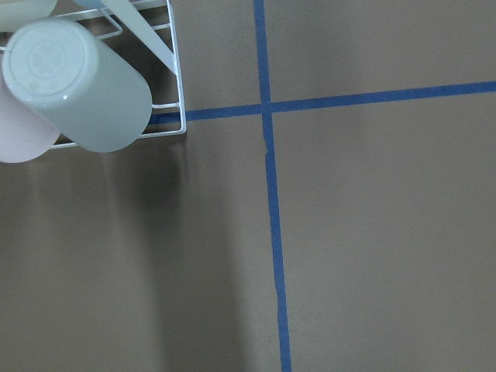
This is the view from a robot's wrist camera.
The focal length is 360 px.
**Question:** Tell me if the IKEA cup at (60, 71) is wider than 0.03m.
**Answer:** Yes

**Question:** If I'm looking through this camera, how far away is the IKEA cup at (60, 71) (m)? Tell me briefly.
**Answer:** 0.205m.

